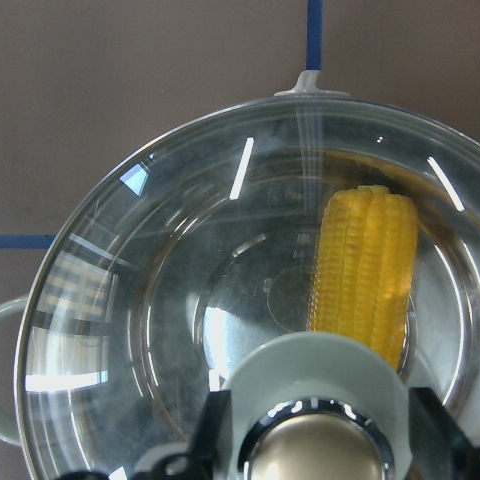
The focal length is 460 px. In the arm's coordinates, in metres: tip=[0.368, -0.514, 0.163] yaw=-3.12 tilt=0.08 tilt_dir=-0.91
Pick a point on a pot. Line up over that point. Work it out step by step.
Pot: at (178, 269)
Spot straight below the gripper: (319, 410)
Gap right in the picture ≈ -0.078 m
Gap up in the picture ≈ 0.041 m
Picture right, in the arm's axes = (cos(yaw), sin(yaw)) = (cos(-3.12), sin(-3.12)) = (-1.000, -0.022)
Picture up, in the arm's axes = (-sin(yaw), cos(yaw)) = (0.022, -1.000)
Move = gap right × picture right + gap up × picture up = -0.078 × (-1.000, -0.022) + 0.041 × (0.022, -1.000) = (0.079, -0.039) m
Goal = tip + move = (0.368, -0.514) + (0.079, -0.039) = (0.447, -0.553) m
Length of the move = √(0.079² + (-0.039)²) = 0.088 m
Already lined up (within 0.02 m)? 0.088 ≥ 0.02, so no
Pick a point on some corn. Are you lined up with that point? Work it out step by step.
Corn: at (367, 247)
Spot straight below the gripper: (319, 410)
Gap right in the picture ≈ 0.024 m
Gap up in the picture ≈ 0.053 m
Picture right, in the arm's axes = (cos(yaw), sin(yaw)) = (cos(-3.12), sin(-3.12)) = (-1.000, -0.022)
Picture up, in the arm's axes = (-sin(yaw), cos(yaw)) = (0.022, -1.000)
Move = gap right × picture right + gap up × picture up = 0.024 × (-1.000, -0.022) + 0.053 × (0.022, -1.000) = (-0.023, -0.054) m
Goal = tip + move = (0.368, -0.514) + (-0.023, -0.054) = (0.345, -0.568) m
Length of the move = √((-0.023)² + (-0.054)²) = 0.059 m
Lined up (within 0.02 m)? 0.059 ≥ 0.02, so no
